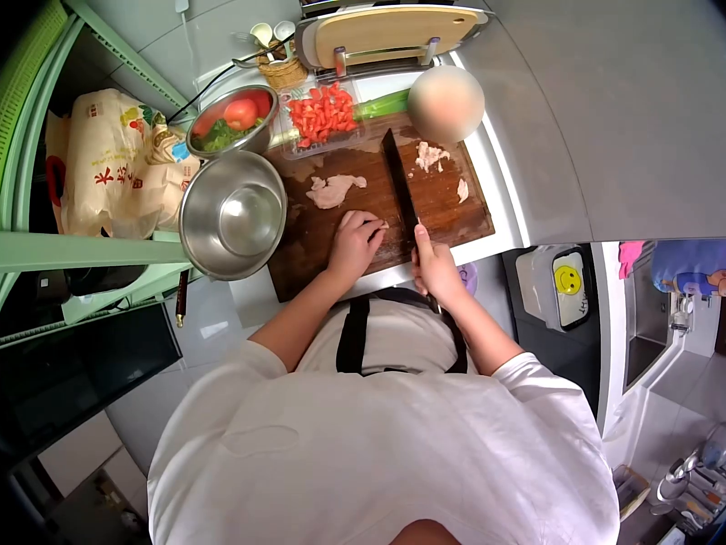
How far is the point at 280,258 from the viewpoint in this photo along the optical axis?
19.49 inches

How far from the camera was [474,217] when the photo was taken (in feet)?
1.645

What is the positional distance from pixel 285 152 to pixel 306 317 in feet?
1.008

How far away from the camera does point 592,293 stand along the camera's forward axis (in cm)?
62.5

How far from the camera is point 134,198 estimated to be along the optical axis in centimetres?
36.1

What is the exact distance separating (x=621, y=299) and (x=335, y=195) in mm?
809

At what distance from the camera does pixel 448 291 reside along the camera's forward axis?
0.378m

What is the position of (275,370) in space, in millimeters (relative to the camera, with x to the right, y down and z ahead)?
(-111, 123, 323)

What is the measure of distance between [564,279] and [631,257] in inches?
10.13

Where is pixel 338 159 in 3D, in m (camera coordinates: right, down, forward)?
(-0.048, -0.210, 0.490)

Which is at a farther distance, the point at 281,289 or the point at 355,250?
the point at 281,289

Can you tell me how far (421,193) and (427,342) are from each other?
0.931 ft

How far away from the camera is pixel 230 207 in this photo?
19.37 inches

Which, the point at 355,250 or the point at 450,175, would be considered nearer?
the point at 355,250

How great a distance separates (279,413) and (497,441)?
0.176 m

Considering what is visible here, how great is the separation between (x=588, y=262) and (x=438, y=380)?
2.307 feet

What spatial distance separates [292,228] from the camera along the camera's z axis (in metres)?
0.498

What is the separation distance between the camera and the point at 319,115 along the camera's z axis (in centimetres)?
46.5

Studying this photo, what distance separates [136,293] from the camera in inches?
28.52

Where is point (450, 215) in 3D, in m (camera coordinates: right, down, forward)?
(0.166, -0.109, 0.505)
